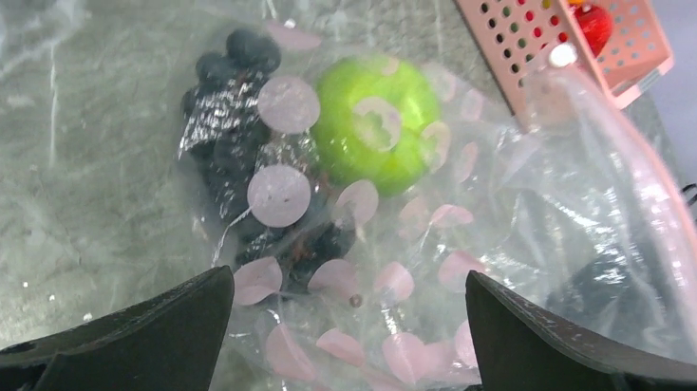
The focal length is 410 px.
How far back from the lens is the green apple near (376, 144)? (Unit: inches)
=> 7.9 in
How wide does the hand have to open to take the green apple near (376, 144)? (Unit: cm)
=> 5.9 cm
